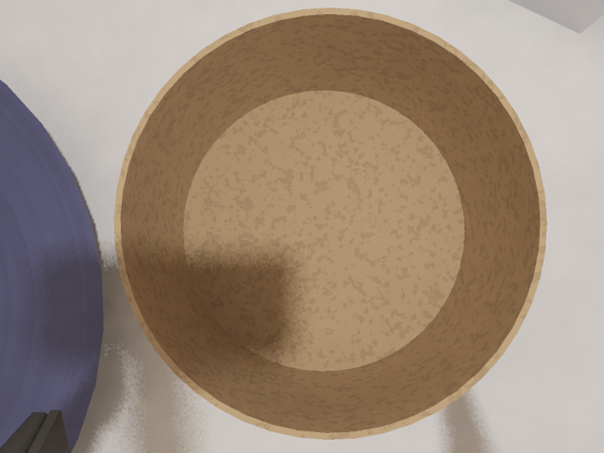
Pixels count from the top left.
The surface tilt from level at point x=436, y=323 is 77 degrees.
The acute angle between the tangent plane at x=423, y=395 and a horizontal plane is 89 degrees.
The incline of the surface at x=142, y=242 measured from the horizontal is 87 degrees.
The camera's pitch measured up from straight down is 3 degrees.
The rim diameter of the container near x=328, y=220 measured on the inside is 12.2 cm.
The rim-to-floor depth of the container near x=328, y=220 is 6.4 cm.
